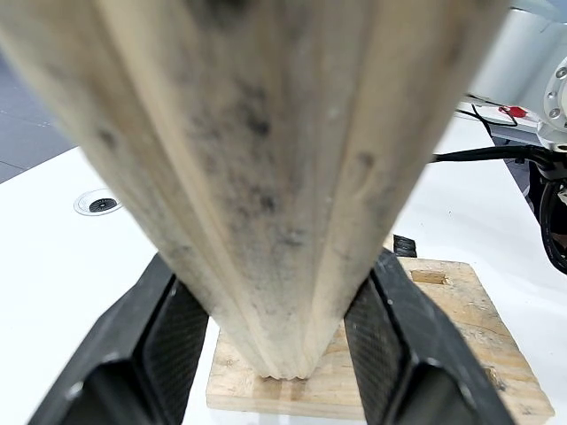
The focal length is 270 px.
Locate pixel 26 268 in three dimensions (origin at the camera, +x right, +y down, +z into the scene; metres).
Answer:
(-0.223, 0.037, 0.231)

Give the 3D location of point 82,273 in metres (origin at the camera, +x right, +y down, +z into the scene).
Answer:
(-0.176, 0.041, 0.237)

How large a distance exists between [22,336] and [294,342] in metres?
0.23

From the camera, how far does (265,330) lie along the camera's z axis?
7.8 centimetres

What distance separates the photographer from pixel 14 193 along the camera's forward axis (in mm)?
291

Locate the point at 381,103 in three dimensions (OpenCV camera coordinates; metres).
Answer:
(0.012, -0.015, 0.033)

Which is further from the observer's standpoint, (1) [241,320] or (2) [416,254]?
(2) [416,254]

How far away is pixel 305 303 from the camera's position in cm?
6.6

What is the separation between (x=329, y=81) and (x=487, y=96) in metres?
0.18

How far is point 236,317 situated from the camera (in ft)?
0.24

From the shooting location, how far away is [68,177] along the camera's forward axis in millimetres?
322

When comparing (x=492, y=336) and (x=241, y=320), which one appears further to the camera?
(x=492, y=336)

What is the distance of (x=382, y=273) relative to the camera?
6.4 cm

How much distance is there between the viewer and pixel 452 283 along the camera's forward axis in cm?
19.2

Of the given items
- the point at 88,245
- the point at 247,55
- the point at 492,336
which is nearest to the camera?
the point at 247,55

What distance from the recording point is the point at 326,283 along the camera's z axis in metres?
0.06

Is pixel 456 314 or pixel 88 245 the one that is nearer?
pixel 456 314

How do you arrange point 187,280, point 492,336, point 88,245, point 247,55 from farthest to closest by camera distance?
point 88,245 > point 492,336 > point 187,280 > point 247,55

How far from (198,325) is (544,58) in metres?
0.23

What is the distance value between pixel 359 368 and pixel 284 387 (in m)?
0.10

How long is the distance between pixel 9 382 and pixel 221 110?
250mm

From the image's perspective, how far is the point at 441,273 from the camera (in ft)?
0.65
